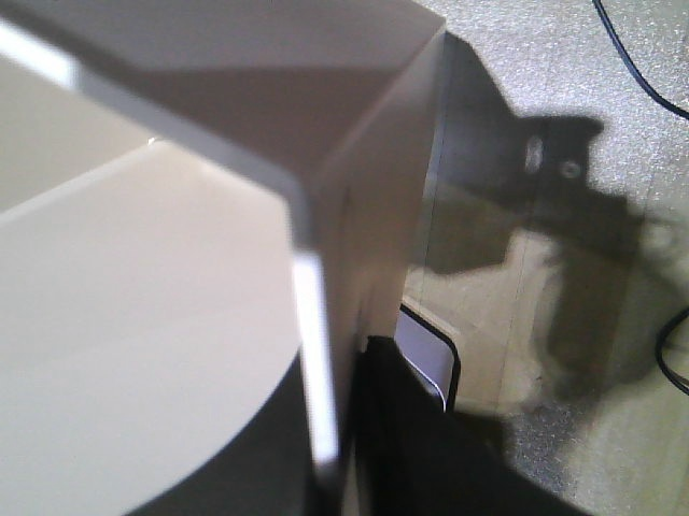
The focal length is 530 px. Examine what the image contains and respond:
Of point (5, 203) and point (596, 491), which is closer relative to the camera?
point (5, 203)

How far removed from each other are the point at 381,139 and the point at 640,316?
0.65 metres

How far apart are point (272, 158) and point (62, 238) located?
337 millimetres

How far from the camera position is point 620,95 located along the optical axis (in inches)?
24.03

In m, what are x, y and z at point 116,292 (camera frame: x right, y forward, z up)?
(-0.126, 0.295, -0.029)

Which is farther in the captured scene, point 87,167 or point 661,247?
point 661,247

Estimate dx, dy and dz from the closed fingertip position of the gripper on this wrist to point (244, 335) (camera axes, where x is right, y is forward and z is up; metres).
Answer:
(-0.051, 0.149, -0.019)

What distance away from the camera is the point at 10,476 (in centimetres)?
20.8

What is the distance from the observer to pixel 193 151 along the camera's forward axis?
7.6 centimetres

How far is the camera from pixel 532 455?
0.78m

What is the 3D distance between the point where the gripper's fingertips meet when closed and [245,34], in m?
0.09

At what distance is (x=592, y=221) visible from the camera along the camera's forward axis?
0.66 metres

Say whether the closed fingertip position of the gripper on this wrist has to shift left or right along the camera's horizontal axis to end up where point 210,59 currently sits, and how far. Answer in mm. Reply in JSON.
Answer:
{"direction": "left", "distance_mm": 27}

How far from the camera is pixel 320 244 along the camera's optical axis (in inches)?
2.97

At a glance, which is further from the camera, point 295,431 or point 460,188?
point 460,188

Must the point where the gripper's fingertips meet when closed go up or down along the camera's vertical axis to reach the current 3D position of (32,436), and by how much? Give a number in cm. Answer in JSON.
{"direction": "down", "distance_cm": 5.2}

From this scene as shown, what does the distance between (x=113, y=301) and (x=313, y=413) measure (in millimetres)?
239

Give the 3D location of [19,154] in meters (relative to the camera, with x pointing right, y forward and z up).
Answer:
(-0.240, 0.395, 0.063)

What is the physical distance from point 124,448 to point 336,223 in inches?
7.20

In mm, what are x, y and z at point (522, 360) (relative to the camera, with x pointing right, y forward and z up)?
(244, 745, -168)

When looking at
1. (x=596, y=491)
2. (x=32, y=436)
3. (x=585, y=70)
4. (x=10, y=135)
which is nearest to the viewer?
(x=32, y=436)

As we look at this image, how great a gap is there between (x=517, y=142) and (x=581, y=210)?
11.5cm

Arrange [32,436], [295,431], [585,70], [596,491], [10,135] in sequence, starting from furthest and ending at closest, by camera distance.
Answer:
[596,491]
[585,70]
[10,135]
[32,436]
[295,431]

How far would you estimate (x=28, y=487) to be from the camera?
20.8 cm

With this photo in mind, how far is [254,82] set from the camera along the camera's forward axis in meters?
0.11

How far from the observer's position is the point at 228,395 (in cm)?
23.7

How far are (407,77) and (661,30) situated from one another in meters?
0.55
